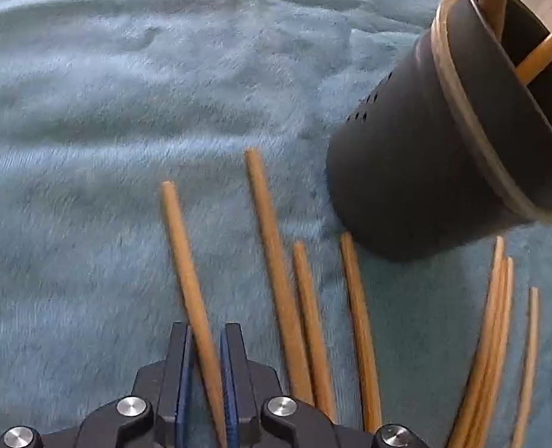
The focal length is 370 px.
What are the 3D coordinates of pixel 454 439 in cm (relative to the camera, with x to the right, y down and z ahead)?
(9.5, 10.4, 14.5)

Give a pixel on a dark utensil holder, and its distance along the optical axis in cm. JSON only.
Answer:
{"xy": [419, 177], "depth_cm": 11.3}

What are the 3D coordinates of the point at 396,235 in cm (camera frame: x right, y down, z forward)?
(4.9, 0.4, 14.2)

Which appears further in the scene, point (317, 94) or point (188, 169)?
point (317, 94)

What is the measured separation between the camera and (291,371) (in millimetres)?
131

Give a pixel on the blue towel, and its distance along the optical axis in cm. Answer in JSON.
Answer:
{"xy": [31, 111], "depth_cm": 12.7}

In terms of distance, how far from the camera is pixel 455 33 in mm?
85

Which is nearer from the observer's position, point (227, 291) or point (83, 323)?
point (83, 323)

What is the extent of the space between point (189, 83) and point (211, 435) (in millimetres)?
148

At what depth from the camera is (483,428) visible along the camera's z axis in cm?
15.3

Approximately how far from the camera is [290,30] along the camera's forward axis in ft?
0.613

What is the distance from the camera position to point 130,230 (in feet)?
0.421

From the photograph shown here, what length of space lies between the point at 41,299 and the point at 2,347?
2.5cm

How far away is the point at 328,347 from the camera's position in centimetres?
14.2

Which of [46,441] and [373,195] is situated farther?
[373,195]

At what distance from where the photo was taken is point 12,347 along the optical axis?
0.101m

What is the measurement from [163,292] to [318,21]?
17.7cm

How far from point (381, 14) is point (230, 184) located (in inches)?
7.10

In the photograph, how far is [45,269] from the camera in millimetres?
113
